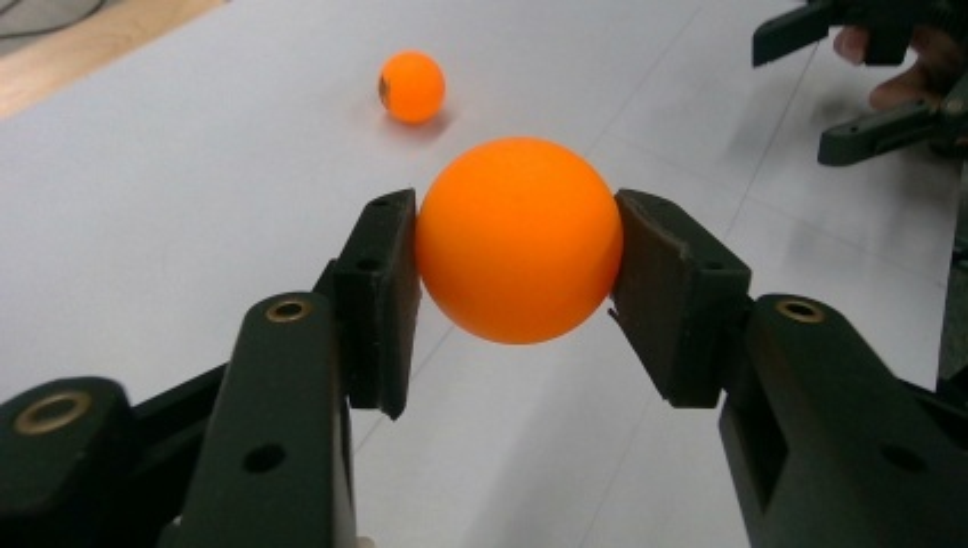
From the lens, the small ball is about 11in away.
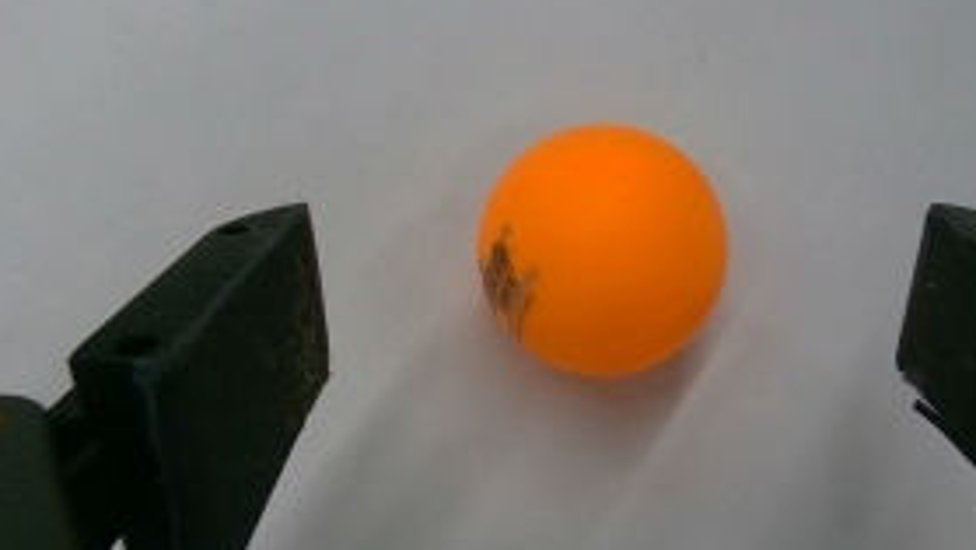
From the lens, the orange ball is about 4in away.
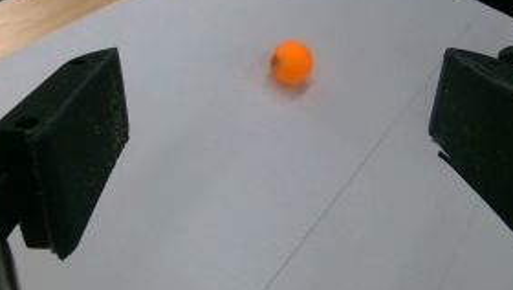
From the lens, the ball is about 14in away.
